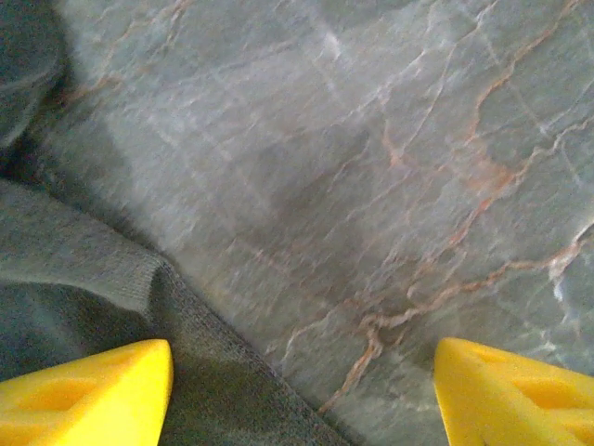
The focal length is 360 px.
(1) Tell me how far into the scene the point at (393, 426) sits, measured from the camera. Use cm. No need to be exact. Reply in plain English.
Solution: That's 10 cm.
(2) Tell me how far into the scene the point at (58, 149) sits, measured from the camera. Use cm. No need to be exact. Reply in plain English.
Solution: That's 9 cm.
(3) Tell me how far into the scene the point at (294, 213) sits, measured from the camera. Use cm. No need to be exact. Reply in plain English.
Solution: That's 9 cm.
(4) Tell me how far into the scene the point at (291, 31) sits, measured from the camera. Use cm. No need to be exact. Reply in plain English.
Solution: That's 8 cm.
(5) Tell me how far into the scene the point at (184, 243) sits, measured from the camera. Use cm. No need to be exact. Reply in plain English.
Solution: That's 9 cm.
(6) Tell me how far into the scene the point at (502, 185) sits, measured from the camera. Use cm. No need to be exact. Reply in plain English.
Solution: That's 9 cm.
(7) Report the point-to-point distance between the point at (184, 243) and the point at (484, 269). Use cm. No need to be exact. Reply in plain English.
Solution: I get 7 cm.
